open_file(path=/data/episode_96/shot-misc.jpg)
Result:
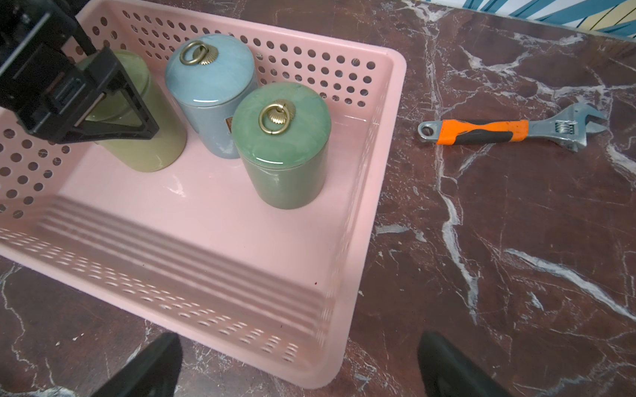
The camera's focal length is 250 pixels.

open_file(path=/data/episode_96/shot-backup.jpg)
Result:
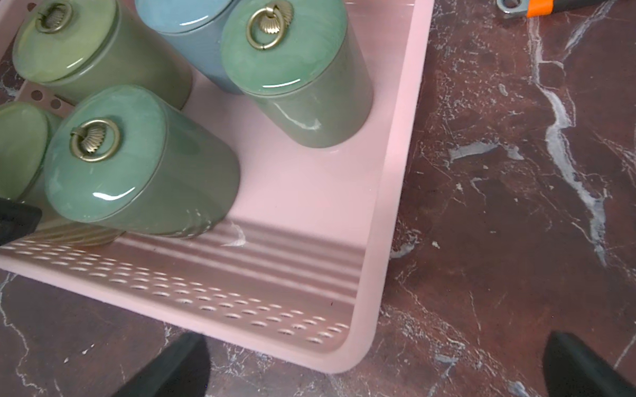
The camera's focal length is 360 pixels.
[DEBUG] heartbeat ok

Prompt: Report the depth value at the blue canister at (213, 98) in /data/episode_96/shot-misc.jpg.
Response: 0.206 m

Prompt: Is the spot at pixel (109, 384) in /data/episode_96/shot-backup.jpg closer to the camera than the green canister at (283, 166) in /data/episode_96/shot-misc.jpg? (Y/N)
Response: N

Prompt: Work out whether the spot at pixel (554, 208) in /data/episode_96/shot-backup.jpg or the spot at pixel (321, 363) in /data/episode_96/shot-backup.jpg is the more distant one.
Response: The spot at pixel (554, 208) in /data/episode_96/shot-backup.jpg

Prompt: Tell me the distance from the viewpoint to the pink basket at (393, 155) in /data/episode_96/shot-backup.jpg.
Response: 0.169 m

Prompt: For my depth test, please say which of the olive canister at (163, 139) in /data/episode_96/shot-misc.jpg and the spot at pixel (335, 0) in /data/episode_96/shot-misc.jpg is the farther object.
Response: The spot at pixel (335, 0) in /data/episode_96/shot-misc.jpg

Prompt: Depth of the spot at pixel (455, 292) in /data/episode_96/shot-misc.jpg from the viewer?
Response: 0.241 m

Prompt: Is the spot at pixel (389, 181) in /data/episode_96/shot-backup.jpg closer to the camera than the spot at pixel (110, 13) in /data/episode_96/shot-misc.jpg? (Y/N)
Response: Y

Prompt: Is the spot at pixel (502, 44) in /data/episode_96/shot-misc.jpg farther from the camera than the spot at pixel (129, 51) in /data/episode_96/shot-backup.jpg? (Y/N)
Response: Y

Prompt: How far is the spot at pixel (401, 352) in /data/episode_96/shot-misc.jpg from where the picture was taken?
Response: 0.221 m

